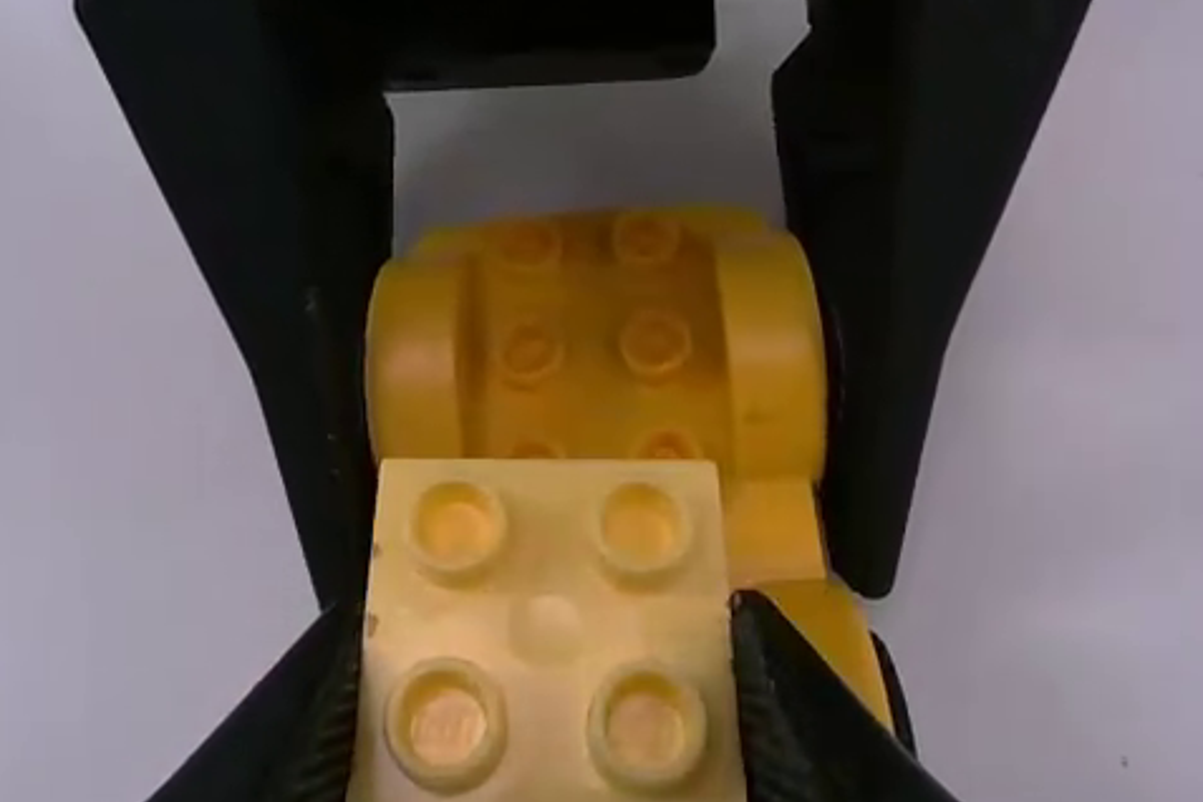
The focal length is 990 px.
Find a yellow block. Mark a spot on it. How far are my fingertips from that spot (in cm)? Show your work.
Where the fingertips would meet: at (545, 651), depth ≈ 9.5 cm
Yellow block: at (548, 694), depth ≈ 8.2 cm
Forward = object depth − fingertip depth = 8.2 − 9.5 = -1.3 cm
Right of the fingertips ≈ 0.0 cm
Down from the fingertips ≈ -0.1 cm
Distance = √(forward² + right² + down²) = √((-1.3)² + 0.0² + (-0.1)²) = 1.3 cm
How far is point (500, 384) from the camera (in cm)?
12.6
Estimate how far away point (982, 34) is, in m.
0.098
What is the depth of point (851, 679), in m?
0.099
